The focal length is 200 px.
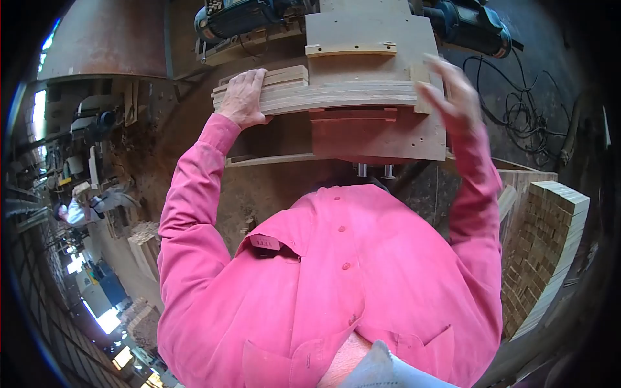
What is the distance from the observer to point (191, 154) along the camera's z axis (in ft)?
1.102

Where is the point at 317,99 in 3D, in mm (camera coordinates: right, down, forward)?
(12, -208, 399)

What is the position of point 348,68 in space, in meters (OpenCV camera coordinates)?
(0.088, -0.304, 0.401)

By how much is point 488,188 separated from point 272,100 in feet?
1.612

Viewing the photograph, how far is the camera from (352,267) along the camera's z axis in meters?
0.246

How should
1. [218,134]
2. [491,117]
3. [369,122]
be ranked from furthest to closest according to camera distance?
[491,117] → [369,122] → [218,134]

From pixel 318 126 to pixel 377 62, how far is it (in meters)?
0.223

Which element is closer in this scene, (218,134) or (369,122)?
(218,134)

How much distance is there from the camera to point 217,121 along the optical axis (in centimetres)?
35.7

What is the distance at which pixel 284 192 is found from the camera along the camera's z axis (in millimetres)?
1626

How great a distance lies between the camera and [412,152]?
42.6 cm

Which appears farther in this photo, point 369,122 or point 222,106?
point 369,122

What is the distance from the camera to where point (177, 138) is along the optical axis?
1816 millimetres

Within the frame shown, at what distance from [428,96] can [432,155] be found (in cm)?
21.5

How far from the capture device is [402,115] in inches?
15.63

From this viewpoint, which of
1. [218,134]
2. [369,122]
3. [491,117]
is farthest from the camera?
[491,117]

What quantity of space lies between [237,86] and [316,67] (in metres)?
0.193

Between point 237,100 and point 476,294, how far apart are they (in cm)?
55.6

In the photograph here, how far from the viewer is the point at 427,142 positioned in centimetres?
41.2

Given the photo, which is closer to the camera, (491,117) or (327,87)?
(327,87)

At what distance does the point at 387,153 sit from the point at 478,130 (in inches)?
9.08

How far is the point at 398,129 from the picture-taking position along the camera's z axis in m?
0.416

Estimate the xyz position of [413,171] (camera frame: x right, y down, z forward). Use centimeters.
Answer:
(75.2, -18.0, 133.6)
